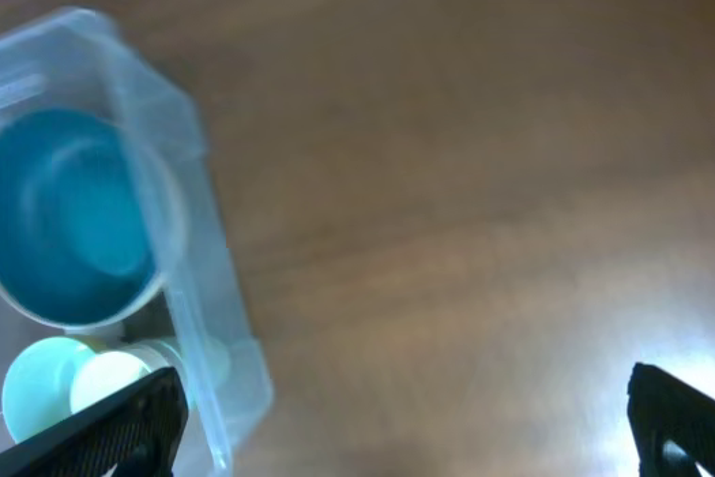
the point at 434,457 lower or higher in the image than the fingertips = lower
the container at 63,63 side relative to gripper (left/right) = left
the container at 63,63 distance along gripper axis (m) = 0.33
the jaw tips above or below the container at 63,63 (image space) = below
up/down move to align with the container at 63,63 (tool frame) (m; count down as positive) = -0.05
